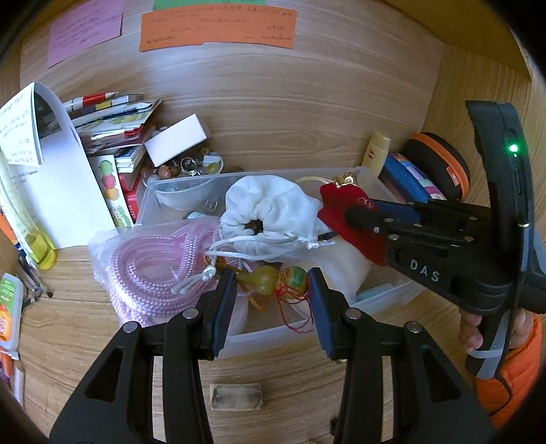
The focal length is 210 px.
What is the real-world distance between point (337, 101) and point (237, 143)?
0.176 m

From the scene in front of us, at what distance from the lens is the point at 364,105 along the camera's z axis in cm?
30.1

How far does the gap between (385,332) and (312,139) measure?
1.053 feet

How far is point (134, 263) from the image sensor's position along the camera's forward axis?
9.6cm

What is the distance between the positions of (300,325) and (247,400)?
82 millimetres

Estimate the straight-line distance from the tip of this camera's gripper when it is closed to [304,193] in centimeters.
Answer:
5.7

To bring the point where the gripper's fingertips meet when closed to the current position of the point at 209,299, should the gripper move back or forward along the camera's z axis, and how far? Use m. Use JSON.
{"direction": "back", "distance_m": 0.041}

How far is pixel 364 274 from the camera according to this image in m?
0.166

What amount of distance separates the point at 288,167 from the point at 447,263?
309 mm

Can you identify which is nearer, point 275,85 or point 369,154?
point 275,85

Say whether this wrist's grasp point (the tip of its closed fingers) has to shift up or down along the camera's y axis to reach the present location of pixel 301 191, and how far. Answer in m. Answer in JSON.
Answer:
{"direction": "up", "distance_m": 0.055}

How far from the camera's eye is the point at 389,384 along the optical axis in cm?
12.9

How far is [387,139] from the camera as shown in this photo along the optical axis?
299 mm

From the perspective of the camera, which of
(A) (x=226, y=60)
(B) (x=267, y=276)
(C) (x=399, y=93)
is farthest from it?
(C) (x=399, y=93)

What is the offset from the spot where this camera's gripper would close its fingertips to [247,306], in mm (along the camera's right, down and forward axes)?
(-20, 33, 25)

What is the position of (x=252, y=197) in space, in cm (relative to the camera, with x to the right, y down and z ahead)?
(-1.4, -1.5, 13.3)

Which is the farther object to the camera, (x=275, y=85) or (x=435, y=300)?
(x=275, y=85)

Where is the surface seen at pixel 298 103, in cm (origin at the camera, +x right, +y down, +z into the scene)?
(3.8, -17.8, 28.2)

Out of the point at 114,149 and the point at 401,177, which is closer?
the point at 114,149

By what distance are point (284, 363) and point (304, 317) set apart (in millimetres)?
48

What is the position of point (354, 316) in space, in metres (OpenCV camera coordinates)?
(0.033, 0.039, 0.075)

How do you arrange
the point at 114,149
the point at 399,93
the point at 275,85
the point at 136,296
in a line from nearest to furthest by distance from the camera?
the point at 136,296 → the point at 114,149 → the point at 275,85 → the point at 399,93

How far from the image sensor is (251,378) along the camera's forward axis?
0.445ft

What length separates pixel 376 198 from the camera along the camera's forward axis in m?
0.231

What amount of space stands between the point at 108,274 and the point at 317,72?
1.104 ft

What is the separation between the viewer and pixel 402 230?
11.6 centimetres

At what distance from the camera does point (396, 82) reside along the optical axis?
0.272m
